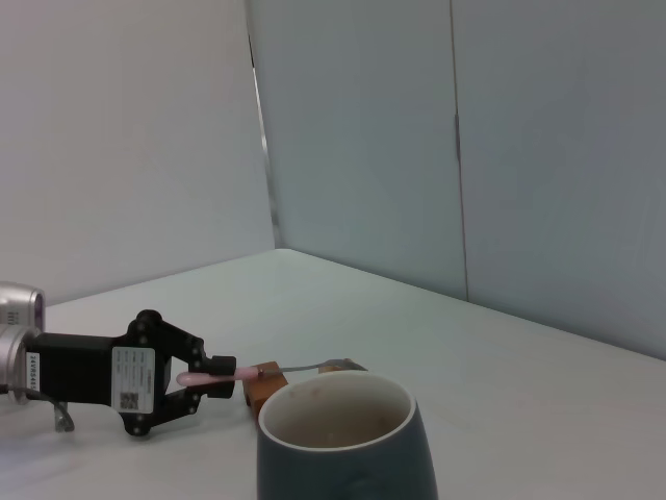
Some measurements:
Q: Depth of the pink handle from the viewer?
A: 49.0 centimetres.
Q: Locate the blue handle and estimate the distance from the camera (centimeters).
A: I can't see the blue handle here.
Q: Distance, the spot at (454, 431) to the spot at (219, 178)?
A: 61.6 centimetres.
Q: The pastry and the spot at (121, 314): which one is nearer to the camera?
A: This photo doesn't show any pastry.
